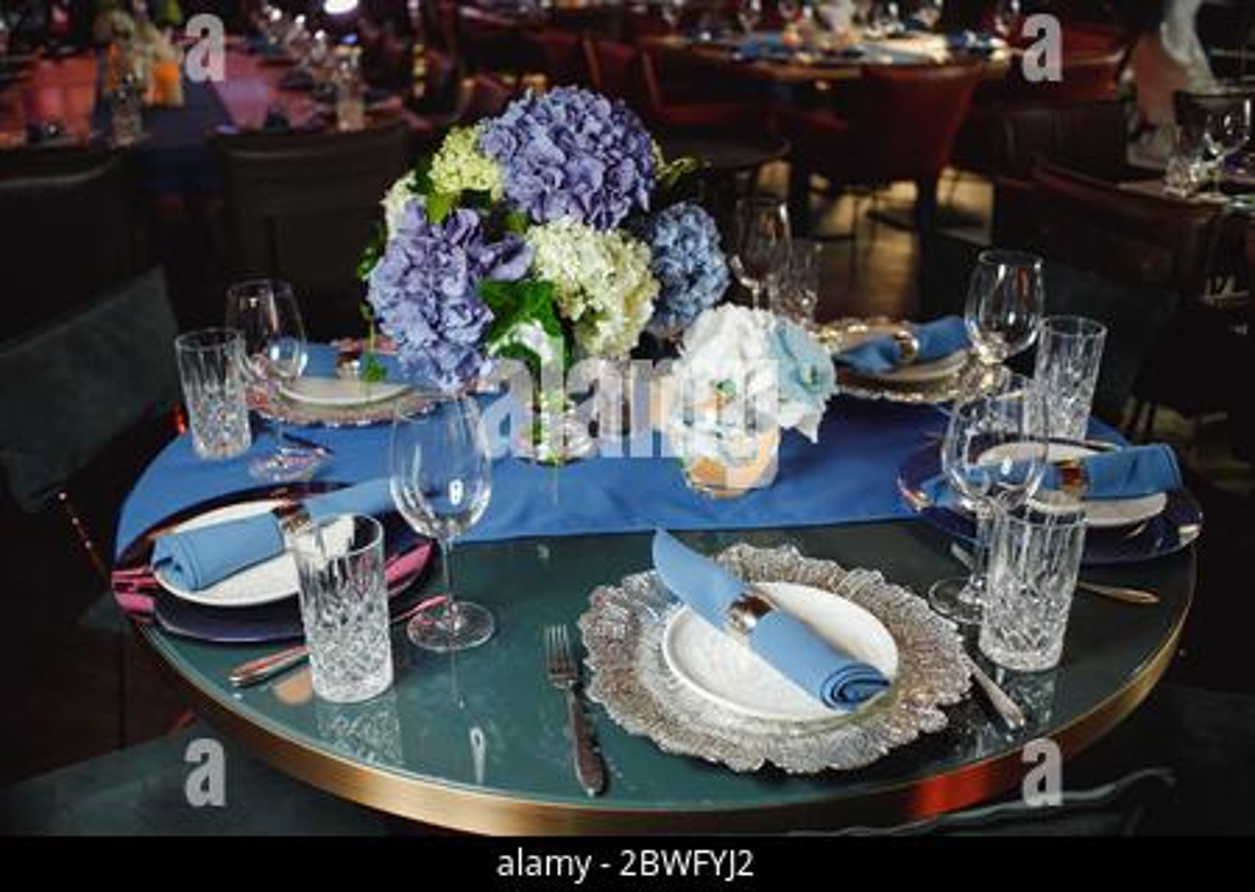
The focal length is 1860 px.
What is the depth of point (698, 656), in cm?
162.2
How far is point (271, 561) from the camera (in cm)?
177.0
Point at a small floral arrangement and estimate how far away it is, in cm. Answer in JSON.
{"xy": [539, 243], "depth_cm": 180.3}
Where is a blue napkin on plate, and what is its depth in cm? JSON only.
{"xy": [1103, 475], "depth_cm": 185.8}
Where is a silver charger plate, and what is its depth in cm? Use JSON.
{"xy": [740, 734], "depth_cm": 153.1}
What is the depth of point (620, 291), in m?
1.828
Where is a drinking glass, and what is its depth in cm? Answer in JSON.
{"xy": [444, 505], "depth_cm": 167.3}
